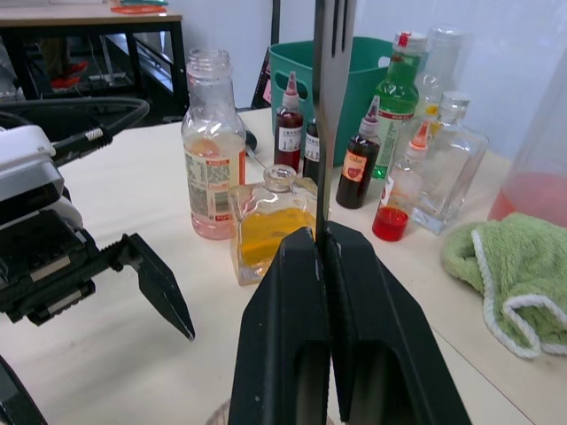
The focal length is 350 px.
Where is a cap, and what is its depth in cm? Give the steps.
Location: (408, 42)
Endpoints: (394, 40), (425, 45)
Apparent span = sqrt((425 - 394)**2 + (45 - 40)**2) = 31 px
Actual span ~ 3.8 cm
Distance = focal length * actual span / apparent span = 350 * 3.8 / 31 = 42.9 cm
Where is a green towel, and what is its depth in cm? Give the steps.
Location: (510, 258)
Endpoints: (504, 219), (504, 344)
Apparent span = 344 - 219 = 125 px
Actual span ~ 11.9 cm
Distance = focal length * actual span / apparent span = 350 * 11.9 / 125 = 33.3 cm
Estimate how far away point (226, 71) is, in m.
0.300
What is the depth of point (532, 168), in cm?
37.1
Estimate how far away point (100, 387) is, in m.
0.253
